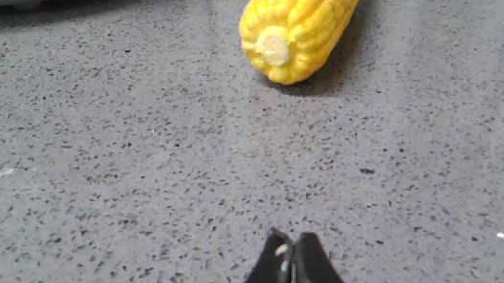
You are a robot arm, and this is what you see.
From the camera, how far is the corn at pixel (292, 25)?
Answer: 22.6 centimeters or so.
Up or down in my own frame, to aim at the corn at pixel (292, 25)?
Answer: Move up in the image.
